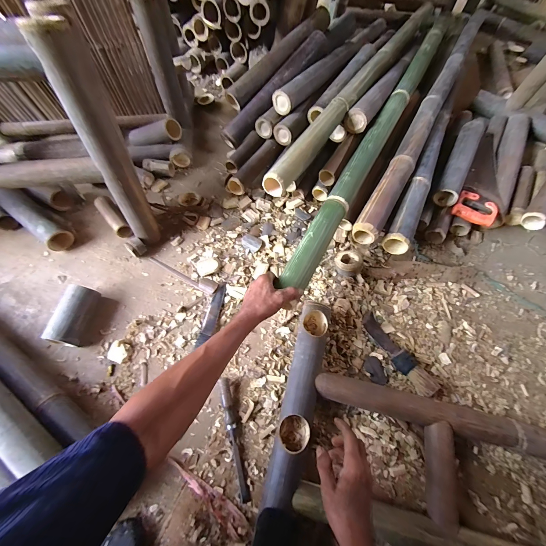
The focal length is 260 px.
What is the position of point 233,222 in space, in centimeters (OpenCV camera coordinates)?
(-13.0, -16.5, 84.7)

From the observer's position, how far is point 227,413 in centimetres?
58.6

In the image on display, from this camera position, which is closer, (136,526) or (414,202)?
(136,526)

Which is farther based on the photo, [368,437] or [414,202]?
[414,202]

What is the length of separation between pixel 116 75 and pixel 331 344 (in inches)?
40.16

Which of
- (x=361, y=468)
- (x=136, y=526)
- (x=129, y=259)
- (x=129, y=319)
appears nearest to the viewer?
(x=361, y=468)

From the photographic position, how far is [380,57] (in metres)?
0.956

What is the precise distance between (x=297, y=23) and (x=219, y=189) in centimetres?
68.6

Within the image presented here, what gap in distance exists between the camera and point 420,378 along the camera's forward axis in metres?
0.615

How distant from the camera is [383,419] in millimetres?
600

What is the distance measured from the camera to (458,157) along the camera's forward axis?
2.747 ft

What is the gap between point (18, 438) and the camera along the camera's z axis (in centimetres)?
46.6

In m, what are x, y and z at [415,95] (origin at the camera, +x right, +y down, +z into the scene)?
(0.536, -0.665, 0.977)

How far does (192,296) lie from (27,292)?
46.1 cm

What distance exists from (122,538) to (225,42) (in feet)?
5.302

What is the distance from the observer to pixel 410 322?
27.73 inches

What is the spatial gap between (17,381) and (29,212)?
0.465m

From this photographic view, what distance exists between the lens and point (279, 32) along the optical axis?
3.319ft

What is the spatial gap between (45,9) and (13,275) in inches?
25.60

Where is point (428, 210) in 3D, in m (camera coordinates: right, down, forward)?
(0.492, -0.198, 0.821)

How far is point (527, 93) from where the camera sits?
38.32 inches

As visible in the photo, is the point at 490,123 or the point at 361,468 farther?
the point at 490,123

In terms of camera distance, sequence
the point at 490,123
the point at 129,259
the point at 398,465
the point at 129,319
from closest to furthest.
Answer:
the point at 398,465 < the point at 129,319 < the point at 129,259 < the point at 490,123
